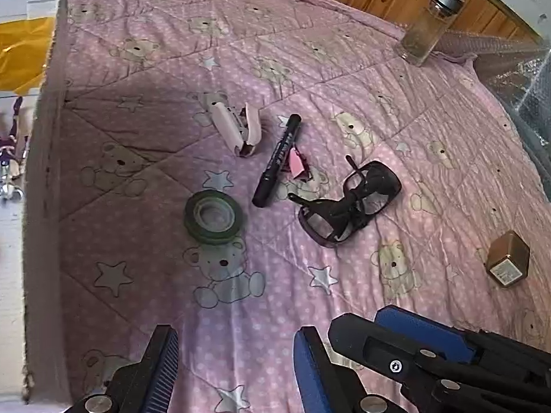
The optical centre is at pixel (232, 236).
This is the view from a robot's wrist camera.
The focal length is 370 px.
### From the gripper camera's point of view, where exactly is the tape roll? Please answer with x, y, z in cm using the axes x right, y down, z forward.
(-1.8, -2.0, 30.6)

